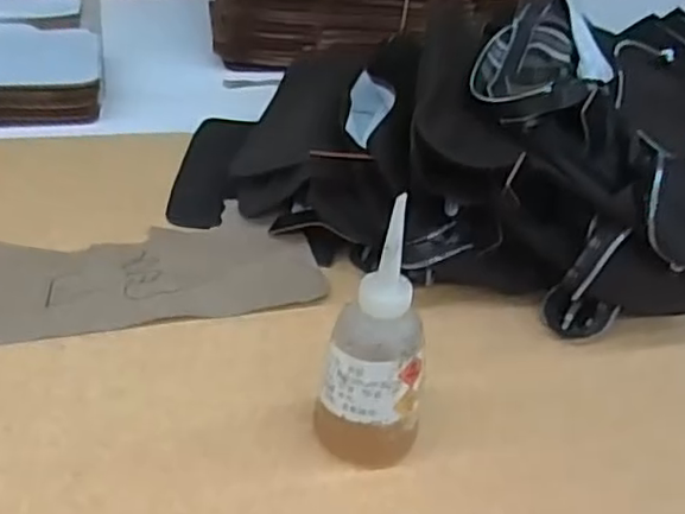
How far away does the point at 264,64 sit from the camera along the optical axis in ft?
3.283

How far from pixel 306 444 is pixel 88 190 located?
37.9cm

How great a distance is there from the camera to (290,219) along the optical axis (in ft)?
2.184

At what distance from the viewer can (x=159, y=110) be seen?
87.5 cm

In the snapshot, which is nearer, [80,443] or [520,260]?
[80,443]

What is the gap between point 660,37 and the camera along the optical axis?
1074 mm

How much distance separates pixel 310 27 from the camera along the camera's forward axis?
984mm

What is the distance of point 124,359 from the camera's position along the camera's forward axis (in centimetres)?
52.8

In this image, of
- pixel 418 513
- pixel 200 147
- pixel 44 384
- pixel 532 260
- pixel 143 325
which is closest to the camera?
pixel 418 513

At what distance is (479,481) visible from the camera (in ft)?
1.558

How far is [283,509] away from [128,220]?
0.342 m

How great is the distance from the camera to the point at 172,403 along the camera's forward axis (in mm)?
500

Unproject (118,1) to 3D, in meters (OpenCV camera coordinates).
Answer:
(-0.339, -0.383, 1.144)

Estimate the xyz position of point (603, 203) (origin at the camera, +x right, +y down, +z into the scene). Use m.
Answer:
(0.183, -0.037, 0.559)

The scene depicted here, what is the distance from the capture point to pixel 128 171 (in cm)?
75.9

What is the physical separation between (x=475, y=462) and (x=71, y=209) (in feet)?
1.416

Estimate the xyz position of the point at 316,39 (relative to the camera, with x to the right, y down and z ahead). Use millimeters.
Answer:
(-35, -275, 987)

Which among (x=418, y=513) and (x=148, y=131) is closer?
(x=418, y=513)

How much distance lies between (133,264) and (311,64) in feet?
1.072

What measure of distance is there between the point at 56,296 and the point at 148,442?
17.1 centimetres

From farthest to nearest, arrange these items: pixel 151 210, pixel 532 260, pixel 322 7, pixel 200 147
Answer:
pixel 322 7
pixel 200 147
pixel 151 210
pixel 532 260

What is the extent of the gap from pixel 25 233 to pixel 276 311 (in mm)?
243

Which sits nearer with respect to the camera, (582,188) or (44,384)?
(44,384)
